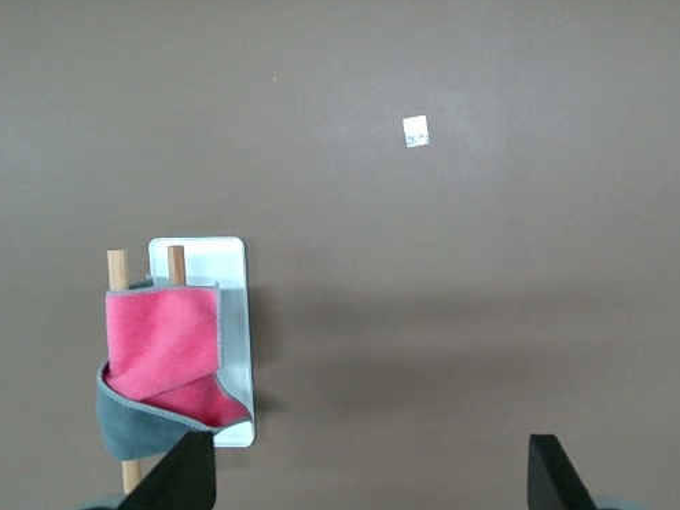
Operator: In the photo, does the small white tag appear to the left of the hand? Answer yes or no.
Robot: no
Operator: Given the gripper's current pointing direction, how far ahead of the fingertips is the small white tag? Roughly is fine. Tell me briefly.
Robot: 42 centimetres in the pointing direction.
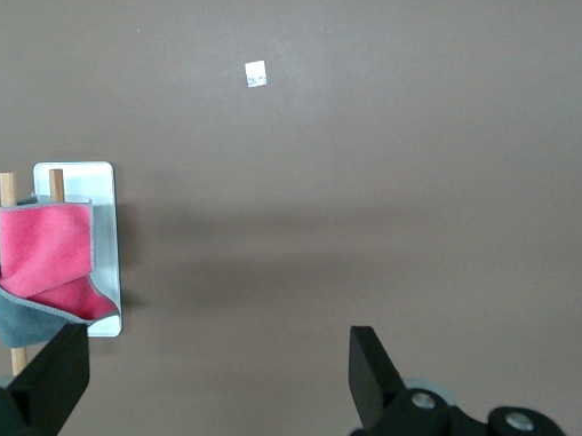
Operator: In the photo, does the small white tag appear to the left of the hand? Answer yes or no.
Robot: no
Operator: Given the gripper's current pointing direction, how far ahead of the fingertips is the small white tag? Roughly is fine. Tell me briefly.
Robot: 42 centimetres in the pointing direction.
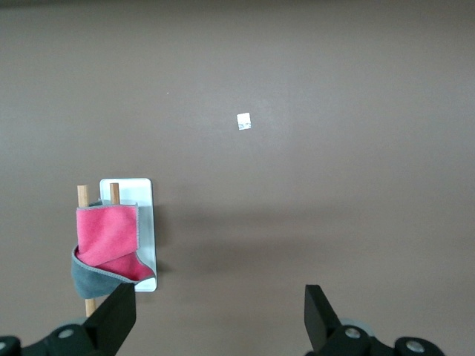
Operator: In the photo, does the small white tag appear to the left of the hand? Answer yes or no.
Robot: no
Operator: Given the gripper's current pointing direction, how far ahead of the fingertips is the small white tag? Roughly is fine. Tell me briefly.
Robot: 42 centimetres in the pointing direction.
